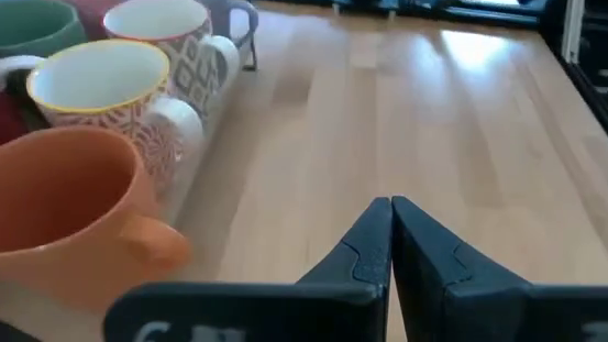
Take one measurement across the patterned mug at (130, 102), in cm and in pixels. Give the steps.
Real size ~ 12.2 cm
Edges: (53, 55), (199, 144)
Apparent size = sqrt((199 - 53)**2 + (144 - 55)**2) = 171 px
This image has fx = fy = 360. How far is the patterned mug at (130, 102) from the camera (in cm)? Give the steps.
Distance from the camera = focal length * real size / apparent size = 360 * 12.2 / 171 = 25.7 cm
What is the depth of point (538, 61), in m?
0.622
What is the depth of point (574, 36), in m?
0.643
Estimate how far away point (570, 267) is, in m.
0.343
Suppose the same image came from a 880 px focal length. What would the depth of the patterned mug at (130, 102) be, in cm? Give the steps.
Distance from the camera = focal length * real size / apparent size = 880 * 12.2 / 171 = 62.8 cm
